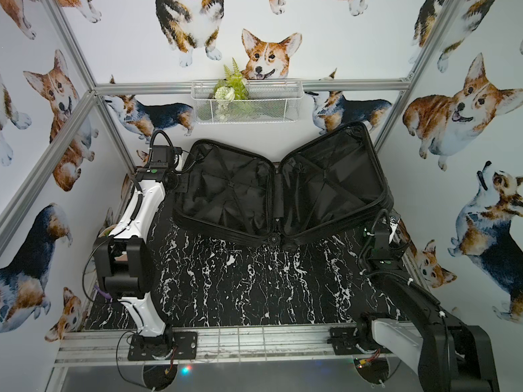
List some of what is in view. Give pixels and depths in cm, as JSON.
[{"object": "white wire mesh basket", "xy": [211, 106], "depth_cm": 87.6}]
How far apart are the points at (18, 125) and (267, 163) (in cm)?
84.0
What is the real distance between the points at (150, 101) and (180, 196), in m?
0.429
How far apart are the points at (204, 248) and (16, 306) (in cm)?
54.2
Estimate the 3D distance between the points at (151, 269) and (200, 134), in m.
0.764
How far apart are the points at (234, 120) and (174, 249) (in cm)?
54.4
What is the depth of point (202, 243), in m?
0.976
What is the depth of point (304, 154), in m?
1.074
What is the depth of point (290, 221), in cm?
92.9
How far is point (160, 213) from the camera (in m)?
1.075
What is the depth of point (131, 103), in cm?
100.8
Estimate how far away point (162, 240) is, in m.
0.988
